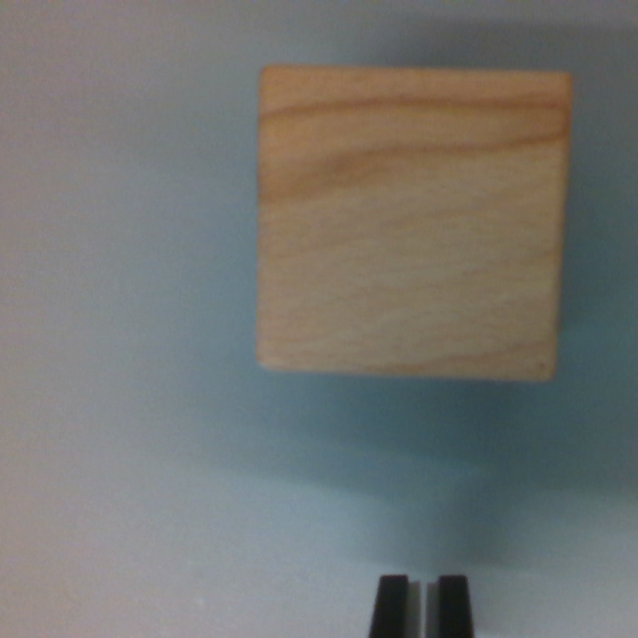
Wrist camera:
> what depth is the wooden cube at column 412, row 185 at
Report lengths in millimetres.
Somewhere near 116 millimetres.
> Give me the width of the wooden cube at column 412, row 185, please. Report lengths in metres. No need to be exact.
It measures about 0.04 metres.
